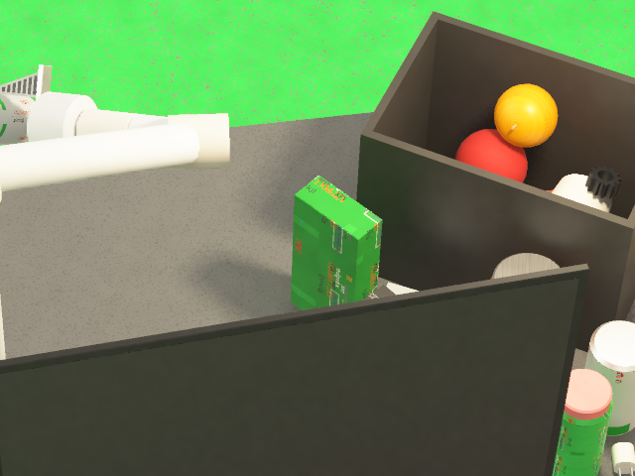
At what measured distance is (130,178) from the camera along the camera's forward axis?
9.057ft

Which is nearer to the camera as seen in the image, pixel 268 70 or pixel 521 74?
pixel 521 74

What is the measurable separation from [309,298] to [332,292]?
0.171 feet

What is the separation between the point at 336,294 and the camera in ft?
8.434

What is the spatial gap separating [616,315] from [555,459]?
182 mm

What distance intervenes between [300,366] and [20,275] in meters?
0.594

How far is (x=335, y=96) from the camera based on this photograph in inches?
148.49

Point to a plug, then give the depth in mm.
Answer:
[623,458], 2504 mm

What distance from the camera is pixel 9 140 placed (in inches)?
98.42

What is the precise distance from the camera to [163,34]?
12.622 ft

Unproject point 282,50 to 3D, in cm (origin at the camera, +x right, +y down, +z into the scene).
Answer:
(-5.6, -29.7, 383.2)

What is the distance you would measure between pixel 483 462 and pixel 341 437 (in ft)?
0.552

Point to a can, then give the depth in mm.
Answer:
(617, 370), 2458 mm

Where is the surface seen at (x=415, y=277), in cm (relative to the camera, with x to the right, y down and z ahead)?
(10.7, 4.3, 265.1)

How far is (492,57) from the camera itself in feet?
8.643

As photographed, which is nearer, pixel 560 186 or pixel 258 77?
pixel 560 186

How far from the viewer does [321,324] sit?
2.125 metres

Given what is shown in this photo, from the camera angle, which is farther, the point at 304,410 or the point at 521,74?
the point at 521,74

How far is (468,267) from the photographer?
2.600m
